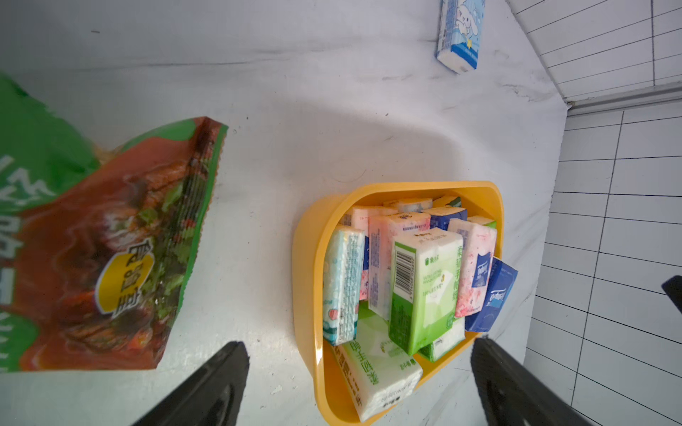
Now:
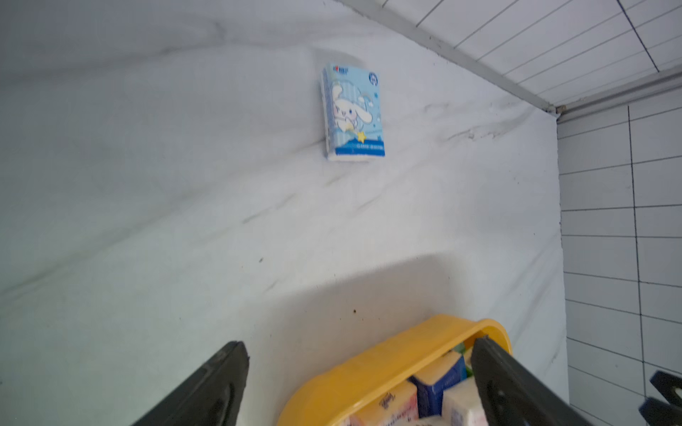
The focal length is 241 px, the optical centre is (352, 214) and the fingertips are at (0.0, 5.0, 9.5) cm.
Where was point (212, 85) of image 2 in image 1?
out of view
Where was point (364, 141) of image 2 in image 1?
[469, 48]
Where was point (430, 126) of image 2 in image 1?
[495, 69]
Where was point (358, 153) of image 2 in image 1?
[463, 57]
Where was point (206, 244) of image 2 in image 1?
[361, 82]
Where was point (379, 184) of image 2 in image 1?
[459, 96]
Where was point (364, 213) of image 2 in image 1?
[446, 113]
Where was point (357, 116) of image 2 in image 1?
[470, 26]
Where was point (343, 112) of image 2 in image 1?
[463, 18]
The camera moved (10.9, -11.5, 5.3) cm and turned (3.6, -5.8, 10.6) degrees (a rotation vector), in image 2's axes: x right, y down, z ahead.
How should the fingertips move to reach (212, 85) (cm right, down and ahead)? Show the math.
Match in image 1: out of view, so can't triangulate
Depth by eye: about 16.8 cm
Right of the camera: about -9.9 cm
Down from the camera: about -8.5 cm
From the fingertips = (right, down, depth) - fingertips = (-9.9, -8.5, 16.8) - (0.0, 5.0, 9.5) = (-9.9, -13.5, 7.3) cm
Would the fingertips close on that exact spot? no
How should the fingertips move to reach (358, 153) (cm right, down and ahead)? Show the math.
Match in image 1: (463, 57)
Lens distortion: small, but non-square pixels can throw off triangulation
Depth by eye: about 20.2 cm
Right of the camera: about 0.5 cm
Down from the camera: about -4.8 cm
From the fingertips = (right, down, depth) - fingertips = (0.5, -4.8, 20.2) - (0.0, 5.0, 9.5) = (0.5, -9.8, 10.7) cm
Would the fingertips close on that exact spot? no
